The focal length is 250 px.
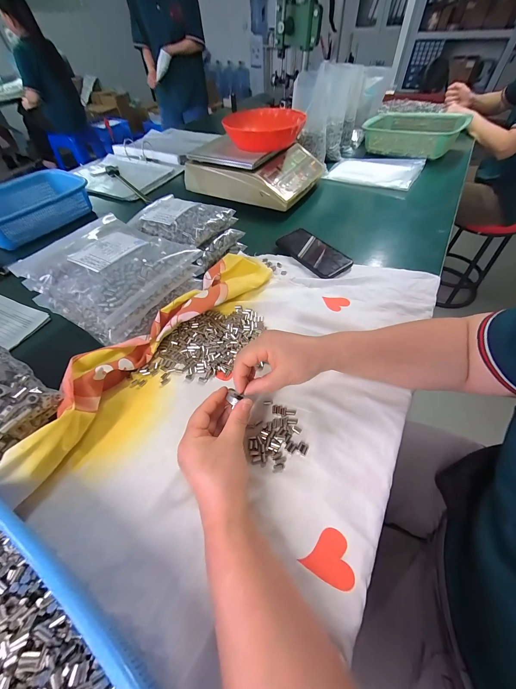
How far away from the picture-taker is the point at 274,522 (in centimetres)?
25.9

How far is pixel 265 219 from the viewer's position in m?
0.668

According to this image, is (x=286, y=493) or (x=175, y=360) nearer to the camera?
(x=286, y=493)

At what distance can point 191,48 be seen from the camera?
1.451 m

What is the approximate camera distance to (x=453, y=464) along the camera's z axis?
389mm

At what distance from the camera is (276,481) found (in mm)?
280

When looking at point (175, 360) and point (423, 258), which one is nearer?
point (175, 360)

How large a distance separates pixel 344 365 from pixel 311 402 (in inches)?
2.91

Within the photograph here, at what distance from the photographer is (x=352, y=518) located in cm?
25.7

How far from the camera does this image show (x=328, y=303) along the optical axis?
0.449 metres

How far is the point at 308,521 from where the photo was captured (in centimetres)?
25.8

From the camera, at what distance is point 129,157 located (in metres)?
0.910

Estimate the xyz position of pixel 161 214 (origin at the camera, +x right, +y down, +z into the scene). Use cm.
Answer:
(-17.8, -23.9, 46.6)

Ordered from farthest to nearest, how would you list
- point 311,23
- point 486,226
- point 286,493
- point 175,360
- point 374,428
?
point 486,226 > point 311,23 > point 175,360 > point 374,428 > point 286,493

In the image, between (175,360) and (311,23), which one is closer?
(175,360)

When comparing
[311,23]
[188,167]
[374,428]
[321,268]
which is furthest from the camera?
[311,23]

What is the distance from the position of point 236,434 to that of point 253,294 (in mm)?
281

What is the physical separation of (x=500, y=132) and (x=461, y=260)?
0.667 metres

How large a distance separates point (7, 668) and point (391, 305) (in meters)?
0.555

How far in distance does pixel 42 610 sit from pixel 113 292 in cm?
30.9

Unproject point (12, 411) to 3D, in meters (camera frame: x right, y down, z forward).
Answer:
(-0.243, 0.066, 0.251)

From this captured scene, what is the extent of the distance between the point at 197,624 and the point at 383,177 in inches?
38.33

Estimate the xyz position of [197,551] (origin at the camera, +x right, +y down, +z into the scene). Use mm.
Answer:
(-58, 197, 242)
